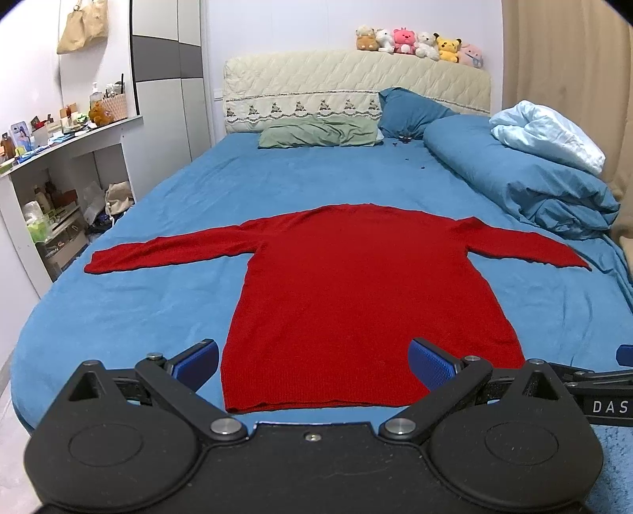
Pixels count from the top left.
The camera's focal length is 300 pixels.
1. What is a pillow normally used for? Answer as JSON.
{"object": "pillow", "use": "supporting the head while sleeping or resting"}
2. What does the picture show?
A red sweater lies spread out on a bed with blue bedding, with black gripper parts in the foreground, a cluttered white desk to the left and plush toys above the headboard.
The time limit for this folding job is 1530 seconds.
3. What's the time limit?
The time limit is 1530 seconds.
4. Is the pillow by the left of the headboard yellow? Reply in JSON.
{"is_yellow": false, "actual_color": "green"}
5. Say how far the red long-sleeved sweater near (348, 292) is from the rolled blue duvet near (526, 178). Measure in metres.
0.655
